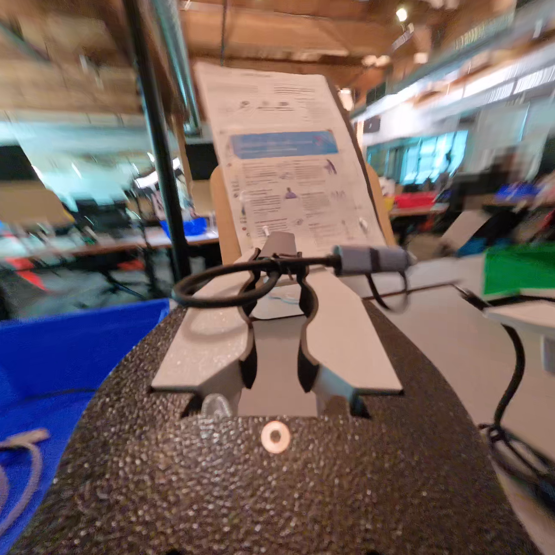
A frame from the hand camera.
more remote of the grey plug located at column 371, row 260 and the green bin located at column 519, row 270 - the green bin
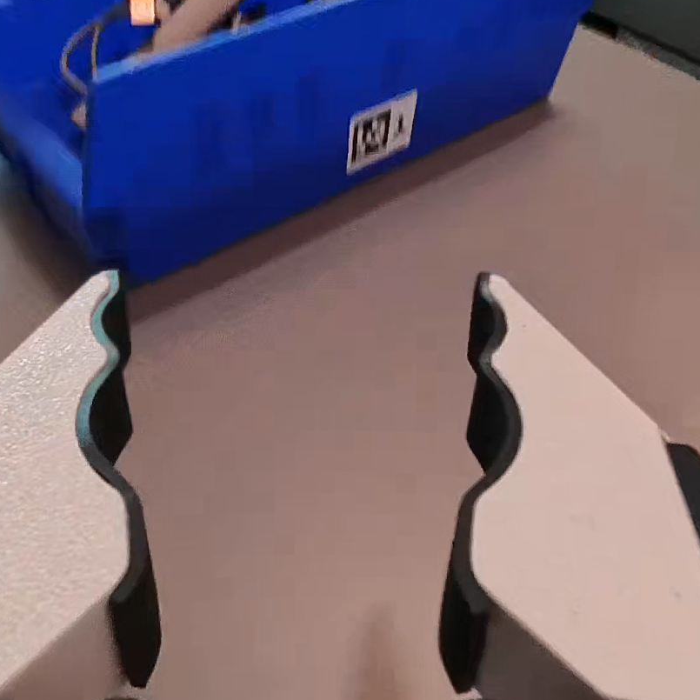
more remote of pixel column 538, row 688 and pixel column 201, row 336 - pixel column 201, row 336
